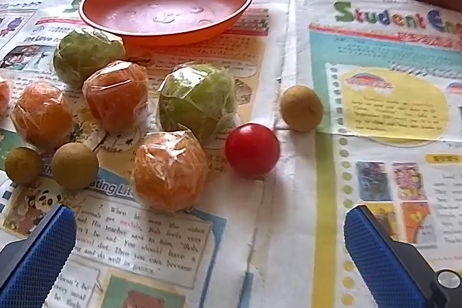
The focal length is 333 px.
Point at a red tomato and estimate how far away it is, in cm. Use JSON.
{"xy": [252, 150], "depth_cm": 16.1}
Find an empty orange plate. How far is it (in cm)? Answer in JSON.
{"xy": [164, 6], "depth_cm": 30.6}
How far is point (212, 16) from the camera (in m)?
0.286
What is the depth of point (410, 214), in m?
0.150
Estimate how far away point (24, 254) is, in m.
0.076
